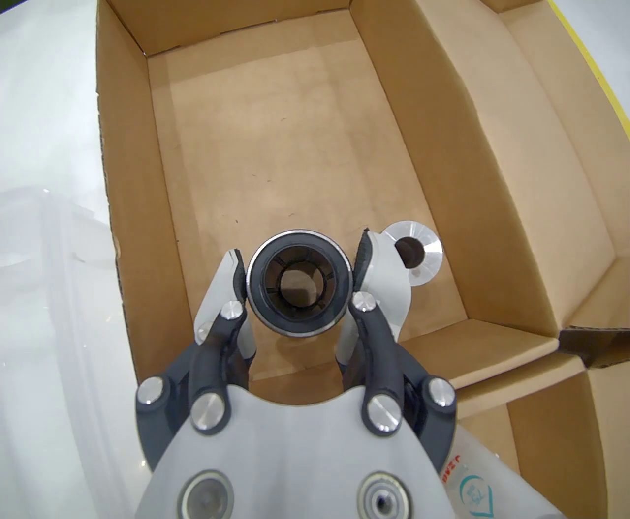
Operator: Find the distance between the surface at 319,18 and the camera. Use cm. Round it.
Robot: Looks like 21 centimetres.
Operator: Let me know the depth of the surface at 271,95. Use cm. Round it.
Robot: Estimated at 20 centimetres.
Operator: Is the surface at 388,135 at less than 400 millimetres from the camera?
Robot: yes
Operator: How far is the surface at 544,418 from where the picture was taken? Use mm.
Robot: Roughly 135 millimetres from the viewpoint.
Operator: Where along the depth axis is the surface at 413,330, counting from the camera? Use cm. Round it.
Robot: I'd estimate 17 centimetres.
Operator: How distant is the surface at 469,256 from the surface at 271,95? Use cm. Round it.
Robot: 21 centimetres or so.
